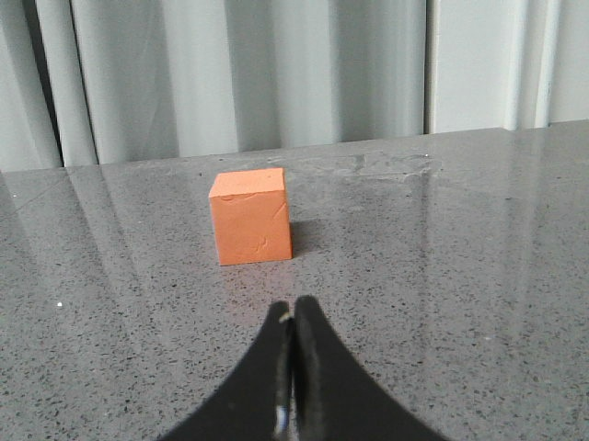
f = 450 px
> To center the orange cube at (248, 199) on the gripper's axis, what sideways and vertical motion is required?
left 0.038 m, down 0.046 m
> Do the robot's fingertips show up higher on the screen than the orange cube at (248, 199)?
no
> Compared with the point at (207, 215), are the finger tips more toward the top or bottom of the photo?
bottom
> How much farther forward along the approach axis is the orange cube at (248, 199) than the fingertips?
0.236 m
